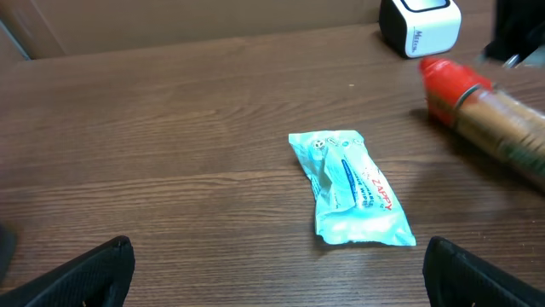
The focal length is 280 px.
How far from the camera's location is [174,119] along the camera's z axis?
390mm

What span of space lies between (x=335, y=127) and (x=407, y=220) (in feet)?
0.462

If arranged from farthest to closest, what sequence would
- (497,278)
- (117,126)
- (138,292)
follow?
1. (117,126)
2. (138,292)
3. (497,278)

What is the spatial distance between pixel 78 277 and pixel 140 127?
13.75 inches

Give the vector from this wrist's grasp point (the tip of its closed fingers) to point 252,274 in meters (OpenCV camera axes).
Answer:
(-0.016, 0.065, 0.132)

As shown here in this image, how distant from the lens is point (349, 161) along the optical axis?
26.2 cm

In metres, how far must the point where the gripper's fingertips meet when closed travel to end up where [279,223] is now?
0.165

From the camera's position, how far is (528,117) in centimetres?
24.4

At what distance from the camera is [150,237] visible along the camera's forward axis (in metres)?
0.260

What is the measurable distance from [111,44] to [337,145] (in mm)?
606

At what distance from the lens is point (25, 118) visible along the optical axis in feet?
1.411

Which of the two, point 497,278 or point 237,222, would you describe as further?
point 237,222

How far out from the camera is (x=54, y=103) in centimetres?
45.6

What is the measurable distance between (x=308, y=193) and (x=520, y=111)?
20.8cm

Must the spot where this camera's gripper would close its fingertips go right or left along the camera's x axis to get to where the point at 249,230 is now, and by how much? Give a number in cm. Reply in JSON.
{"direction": "left", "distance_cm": 2.1}

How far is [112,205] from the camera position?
0.291 meters

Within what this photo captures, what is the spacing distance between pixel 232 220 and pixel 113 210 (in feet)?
0.425

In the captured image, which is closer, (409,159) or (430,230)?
(430,230)

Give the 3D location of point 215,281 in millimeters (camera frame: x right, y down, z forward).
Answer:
(-47, 104, 226)

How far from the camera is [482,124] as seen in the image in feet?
0.865

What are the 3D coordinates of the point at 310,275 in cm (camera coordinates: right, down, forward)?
(3.0, 9.7, 22.2)

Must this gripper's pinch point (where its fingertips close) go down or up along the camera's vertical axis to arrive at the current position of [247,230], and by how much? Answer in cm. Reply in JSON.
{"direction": "down", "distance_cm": 3.7}

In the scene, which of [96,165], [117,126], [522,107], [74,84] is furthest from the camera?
[74,84]

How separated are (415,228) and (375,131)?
13.1cm

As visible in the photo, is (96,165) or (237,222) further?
(96,165)

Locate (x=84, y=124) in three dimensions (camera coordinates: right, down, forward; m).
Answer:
(-0.279, -0.045, 0.405)

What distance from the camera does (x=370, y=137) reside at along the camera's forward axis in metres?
0.327
